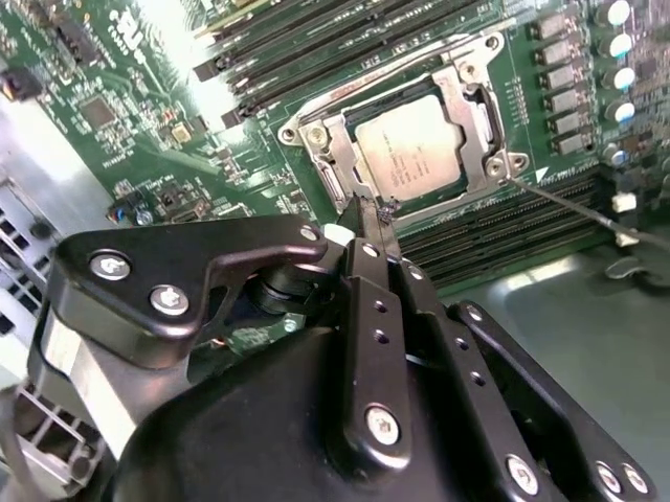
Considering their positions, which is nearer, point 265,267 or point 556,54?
point 265,267

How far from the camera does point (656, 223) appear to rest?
0.213 m

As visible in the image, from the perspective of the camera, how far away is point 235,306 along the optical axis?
4.07 inches

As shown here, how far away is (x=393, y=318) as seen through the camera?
0.091 m

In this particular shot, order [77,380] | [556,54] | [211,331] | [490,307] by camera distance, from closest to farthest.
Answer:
1. [77,380]
2. [211,331]
3. [556,54]
4. [490,307]

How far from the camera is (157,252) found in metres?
0.080

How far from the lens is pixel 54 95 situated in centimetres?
18.2

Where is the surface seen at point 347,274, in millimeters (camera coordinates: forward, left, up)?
(106, -3, -7)

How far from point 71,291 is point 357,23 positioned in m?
0.148

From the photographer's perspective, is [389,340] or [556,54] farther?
[556,54]

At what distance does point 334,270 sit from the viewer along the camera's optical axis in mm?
114

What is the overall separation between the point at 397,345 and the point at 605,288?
0.561 feet

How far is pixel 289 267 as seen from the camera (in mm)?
106

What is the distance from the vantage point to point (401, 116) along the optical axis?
0.178 m

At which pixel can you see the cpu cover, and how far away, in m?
(476, 110), 0.175 m

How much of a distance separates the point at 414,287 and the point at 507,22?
12.3 centimetres

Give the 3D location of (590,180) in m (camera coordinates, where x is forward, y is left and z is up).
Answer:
(0.196, -0.123, 0.033)

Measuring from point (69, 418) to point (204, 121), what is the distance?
0.167 m
